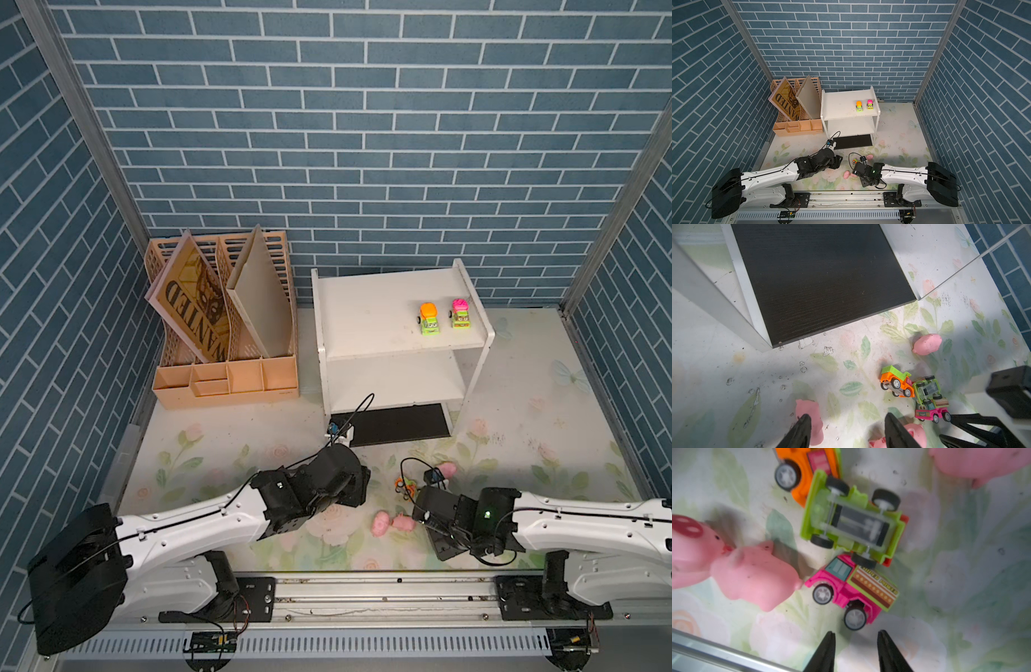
Estimate the distance from the fingertips to the green truck at (852, 523). -> Roughly 7.7 cm
In the wrist cam view, is the pink truck at (852, 591) up or down from where the gripper points, and by how much? -> Up 3.9 cm
Say the depth of the pink truck at (852, 591). -> Roughly 7.8 cm
